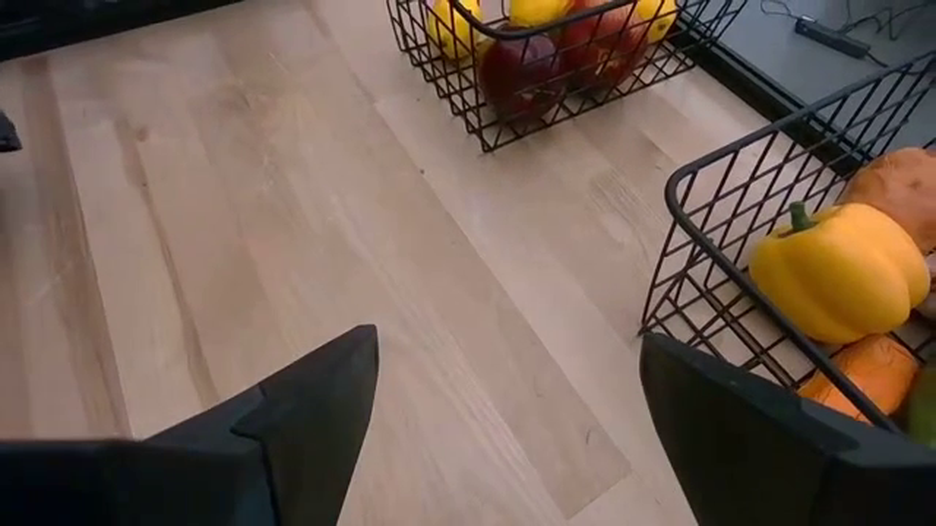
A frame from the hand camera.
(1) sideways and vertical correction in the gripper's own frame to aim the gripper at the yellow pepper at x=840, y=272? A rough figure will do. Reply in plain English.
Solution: You'd move 20 centimetres right and 4 centimetres down.
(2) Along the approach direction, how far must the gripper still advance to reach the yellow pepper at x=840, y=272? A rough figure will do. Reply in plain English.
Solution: Around 15 centimetres to go.
